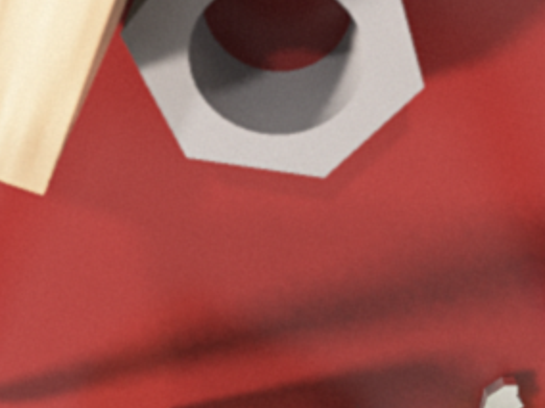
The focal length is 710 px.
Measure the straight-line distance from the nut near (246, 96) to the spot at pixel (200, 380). 6.1 cm
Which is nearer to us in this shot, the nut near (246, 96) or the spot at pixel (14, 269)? The nut near (246, 96)
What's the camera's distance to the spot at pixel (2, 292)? 10.8 cm
